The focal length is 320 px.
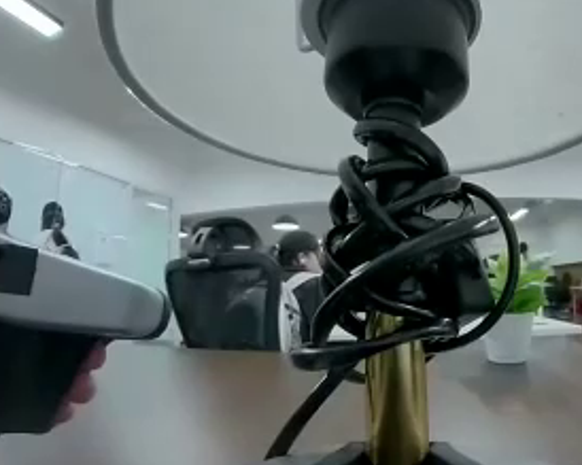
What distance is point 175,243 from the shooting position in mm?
5269

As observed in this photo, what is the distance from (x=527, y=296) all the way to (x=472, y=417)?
0.267 metres

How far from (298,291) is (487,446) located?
106.7cm

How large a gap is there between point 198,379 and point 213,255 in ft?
1.772

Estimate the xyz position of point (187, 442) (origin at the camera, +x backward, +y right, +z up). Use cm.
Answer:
(-32.0, -12.6, -21.8)

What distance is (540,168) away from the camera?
134.82 inches

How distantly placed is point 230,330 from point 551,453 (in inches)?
40.32

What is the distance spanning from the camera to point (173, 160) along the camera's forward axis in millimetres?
5248

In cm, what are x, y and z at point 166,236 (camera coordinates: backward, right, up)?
(-516.2, -190.2, -3.8)

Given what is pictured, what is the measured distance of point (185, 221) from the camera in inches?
219.06

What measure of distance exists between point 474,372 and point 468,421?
21.3 cm

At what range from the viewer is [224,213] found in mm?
5144

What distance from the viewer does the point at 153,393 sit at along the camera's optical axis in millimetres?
489

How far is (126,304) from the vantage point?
0.148 m

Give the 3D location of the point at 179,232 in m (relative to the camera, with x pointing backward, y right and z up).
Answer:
(-5.352, -1.763, 0.021)

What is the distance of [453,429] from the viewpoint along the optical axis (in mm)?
279

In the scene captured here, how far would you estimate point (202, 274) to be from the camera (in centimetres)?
111.7
